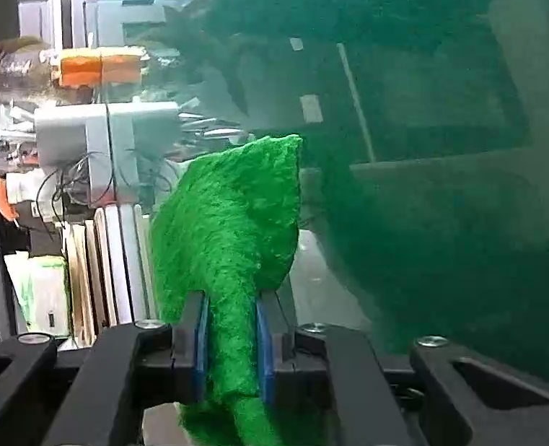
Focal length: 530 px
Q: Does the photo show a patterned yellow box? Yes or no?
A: No
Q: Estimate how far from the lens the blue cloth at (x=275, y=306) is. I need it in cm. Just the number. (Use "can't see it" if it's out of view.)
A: can't see it
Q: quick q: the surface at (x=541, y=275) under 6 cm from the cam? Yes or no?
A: No
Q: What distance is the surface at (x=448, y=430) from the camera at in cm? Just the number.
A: 7.3
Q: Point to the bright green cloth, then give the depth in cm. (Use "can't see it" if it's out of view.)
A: (x=234, y=235), 14.6 cm
